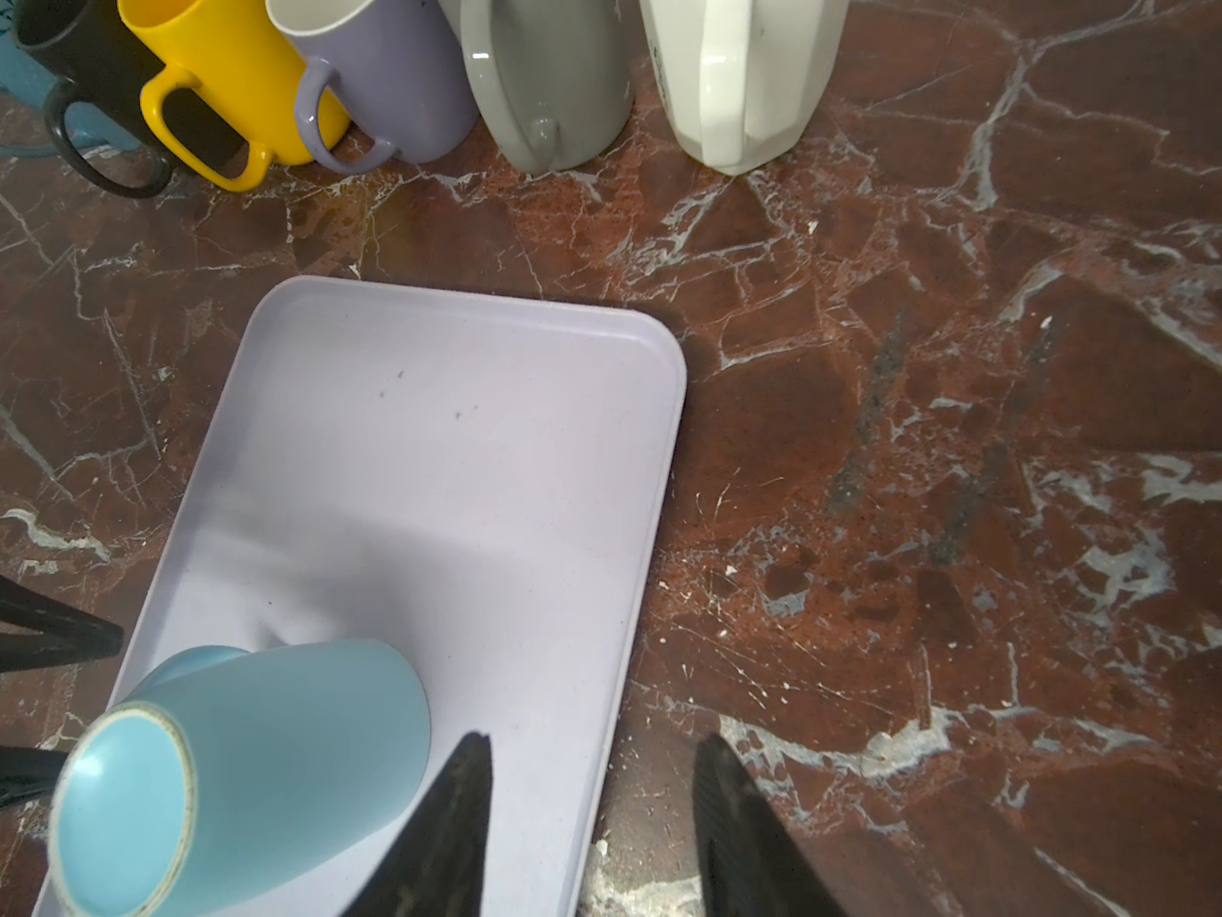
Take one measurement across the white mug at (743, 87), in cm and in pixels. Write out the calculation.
True size ~ 7.1 cm
Endpoints: (659, 87), (825, 87)
Size in the image = 825 - 659 = 166 px
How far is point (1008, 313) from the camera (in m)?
0.216
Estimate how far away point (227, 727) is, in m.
0.164
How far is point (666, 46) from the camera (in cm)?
20.4
